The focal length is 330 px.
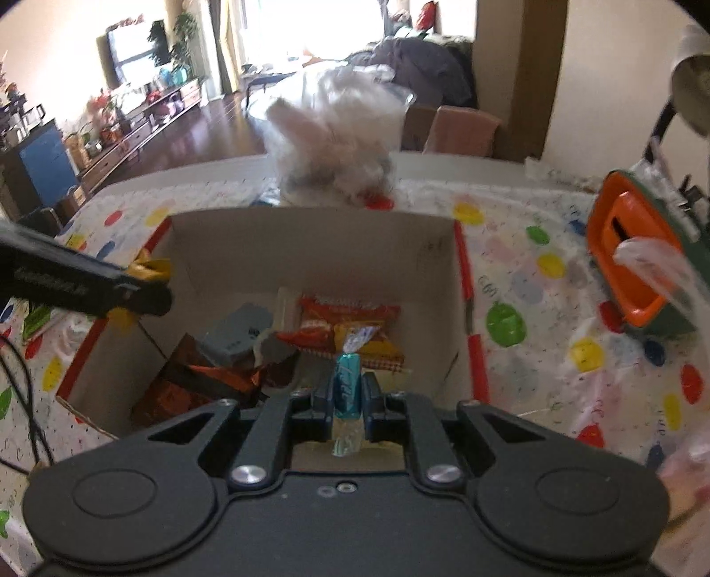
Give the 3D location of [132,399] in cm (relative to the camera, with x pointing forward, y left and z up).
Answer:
(23.7, 19.1, -8.5)

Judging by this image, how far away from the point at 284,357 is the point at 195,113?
178.88 inches

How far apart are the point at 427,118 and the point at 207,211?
2.042 ft

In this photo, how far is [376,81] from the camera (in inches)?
14.35

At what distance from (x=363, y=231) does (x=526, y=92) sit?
2084mm

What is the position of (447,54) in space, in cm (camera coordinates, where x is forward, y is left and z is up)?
(136.8, -53.9, 135.2)

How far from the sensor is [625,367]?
24.8 cm

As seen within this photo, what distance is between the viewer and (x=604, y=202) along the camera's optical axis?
314 mm

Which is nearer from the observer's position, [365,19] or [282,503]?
[282,503]

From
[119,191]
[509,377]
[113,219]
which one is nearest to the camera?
[509,377]

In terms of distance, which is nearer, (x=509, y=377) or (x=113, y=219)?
(x=509, y=377)

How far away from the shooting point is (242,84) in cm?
272.4

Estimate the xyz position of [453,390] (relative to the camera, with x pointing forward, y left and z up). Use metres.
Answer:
(0.212, -0.071, -0.060)

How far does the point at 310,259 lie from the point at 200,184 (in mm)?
370

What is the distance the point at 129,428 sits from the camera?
8.94 inches

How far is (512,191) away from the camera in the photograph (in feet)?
1.567

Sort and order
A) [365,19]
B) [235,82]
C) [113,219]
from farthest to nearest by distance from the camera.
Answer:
[235,82] → [365,19] → [113,219]

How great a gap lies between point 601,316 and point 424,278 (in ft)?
0.749

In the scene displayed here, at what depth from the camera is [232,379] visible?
0.219 meters

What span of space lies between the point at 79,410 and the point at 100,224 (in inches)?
19.02

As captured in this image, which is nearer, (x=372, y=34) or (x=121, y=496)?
(x=121, y=496)

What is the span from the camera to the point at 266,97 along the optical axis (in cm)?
35.5

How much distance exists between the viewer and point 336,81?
34.4 centimetres
